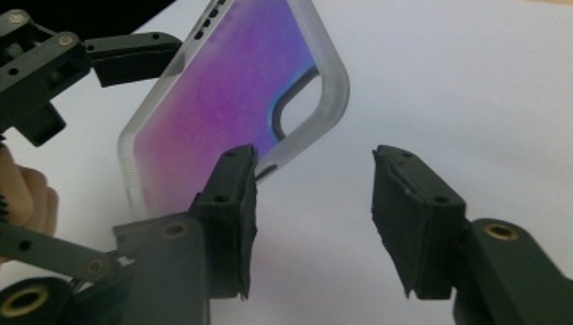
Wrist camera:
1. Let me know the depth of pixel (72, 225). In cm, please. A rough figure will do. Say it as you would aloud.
twenty-eight centimetres
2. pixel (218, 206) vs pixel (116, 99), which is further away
pixel (116, 99)
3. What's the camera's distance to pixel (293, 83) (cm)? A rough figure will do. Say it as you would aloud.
eleven centimetres
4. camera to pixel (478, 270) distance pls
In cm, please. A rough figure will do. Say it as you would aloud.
six centimetres
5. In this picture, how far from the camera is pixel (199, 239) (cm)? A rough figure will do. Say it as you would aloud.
seven centimetres
